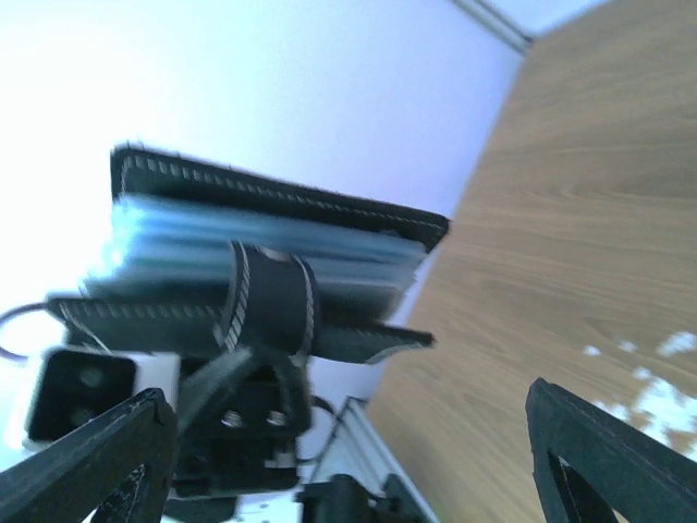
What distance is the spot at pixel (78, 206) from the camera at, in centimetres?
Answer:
Approx. 60.7 cm.
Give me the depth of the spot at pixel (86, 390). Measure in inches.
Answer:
Approx. 7.6 in.
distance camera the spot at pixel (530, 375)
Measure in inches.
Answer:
Approx. 17.6 in.
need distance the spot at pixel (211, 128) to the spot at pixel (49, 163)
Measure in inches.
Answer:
Approx. 8.9 in.
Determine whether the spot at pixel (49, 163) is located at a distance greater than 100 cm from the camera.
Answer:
No.
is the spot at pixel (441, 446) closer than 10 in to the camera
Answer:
No.
